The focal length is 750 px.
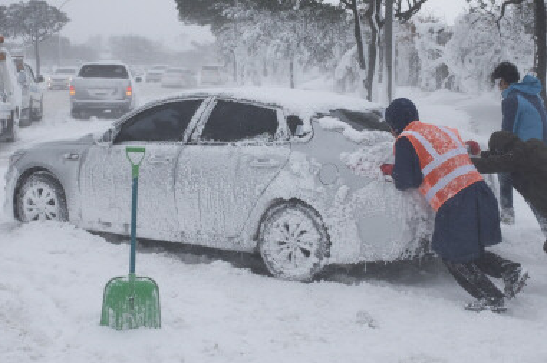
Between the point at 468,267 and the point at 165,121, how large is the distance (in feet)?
9.36

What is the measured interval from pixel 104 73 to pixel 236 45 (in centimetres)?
2167

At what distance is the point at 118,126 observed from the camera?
6757mm

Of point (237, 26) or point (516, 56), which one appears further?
point (237, 26)

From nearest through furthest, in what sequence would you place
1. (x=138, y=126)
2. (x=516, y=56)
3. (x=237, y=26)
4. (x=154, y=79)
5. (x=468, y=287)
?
(x=468, y=287) < (x=138, y=126) < (x=516, y=56) < (x=237, y=26) < (x=154, y=79)

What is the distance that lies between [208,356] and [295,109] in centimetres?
230

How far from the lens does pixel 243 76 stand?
4811 cm

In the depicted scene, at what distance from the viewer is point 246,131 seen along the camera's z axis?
6.07 m

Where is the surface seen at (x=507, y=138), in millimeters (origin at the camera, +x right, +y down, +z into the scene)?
(1673, -313, 5485)

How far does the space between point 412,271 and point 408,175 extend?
4.27 ft

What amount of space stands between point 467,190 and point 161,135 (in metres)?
2.73

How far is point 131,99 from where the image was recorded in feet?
72.8

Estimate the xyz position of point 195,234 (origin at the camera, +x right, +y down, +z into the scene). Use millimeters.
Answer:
(-634, 433, 6137)

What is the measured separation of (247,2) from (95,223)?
3659 cm

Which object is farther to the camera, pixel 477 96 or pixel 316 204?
pixel 477 96

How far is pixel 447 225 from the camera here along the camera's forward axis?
16.6 ft

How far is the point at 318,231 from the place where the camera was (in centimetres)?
546

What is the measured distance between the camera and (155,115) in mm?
6633

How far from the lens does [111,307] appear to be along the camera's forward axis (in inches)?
179

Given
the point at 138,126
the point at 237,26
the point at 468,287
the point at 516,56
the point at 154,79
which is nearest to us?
the point at 468,287

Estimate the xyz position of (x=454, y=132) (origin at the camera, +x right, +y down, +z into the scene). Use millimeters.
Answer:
(1268, -346, 5355)

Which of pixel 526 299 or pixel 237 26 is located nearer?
pixel 526 299

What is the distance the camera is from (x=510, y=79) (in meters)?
6.86
